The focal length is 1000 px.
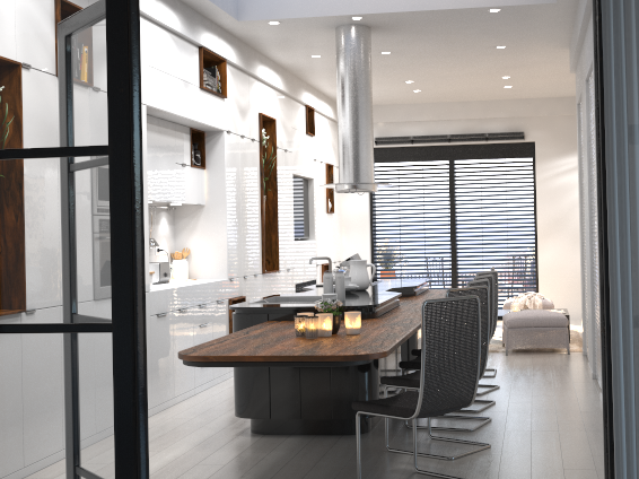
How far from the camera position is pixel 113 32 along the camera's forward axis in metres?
2.92

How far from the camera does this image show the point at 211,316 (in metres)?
9.24

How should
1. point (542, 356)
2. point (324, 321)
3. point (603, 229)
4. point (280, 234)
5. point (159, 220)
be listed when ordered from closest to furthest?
point (603, 229) → point (324, 321) → point (159, 220) → point (542, 356) → point (280, 234)

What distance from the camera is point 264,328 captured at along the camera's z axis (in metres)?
6.18

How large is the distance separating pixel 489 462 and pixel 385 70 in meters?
7.16

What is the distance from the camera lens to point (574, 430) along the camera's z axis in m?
6.66

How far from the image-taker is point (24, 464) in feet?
9.85

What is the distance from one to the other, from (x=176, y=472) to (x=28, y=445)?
9.74 ft

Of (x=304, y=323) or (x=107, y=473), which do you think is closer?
(x=107, y=473)

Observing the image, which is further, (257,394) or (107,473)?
(257,394)

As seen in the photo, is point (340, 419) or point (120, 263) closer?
point (120, 263)

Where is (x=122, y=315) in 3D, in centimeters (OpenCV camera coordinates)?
(-57, 22, 292)

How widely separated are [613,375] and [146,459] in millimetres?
1345

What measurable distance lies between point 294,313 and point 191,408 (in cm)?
182

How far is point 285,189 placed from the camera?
12033 millimetres

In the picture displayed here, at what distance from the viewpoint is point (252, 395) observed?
6.76 m

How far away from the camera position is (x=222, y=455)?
6.28 m

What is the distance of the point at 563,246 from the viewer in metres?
14.9

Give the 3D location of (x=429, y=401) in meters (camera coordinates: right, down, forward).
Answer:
(0.56, 0.82, 5.08)

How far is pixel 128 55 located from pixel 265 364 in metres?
2.20

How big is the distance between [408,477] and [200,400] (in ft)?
10.7

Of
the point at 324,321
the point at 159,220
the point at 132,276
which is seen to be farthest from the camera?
the point at 159,220

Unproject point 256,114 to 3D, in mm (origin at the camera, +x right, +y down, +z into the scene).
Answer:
(-675, -1352, 10879)
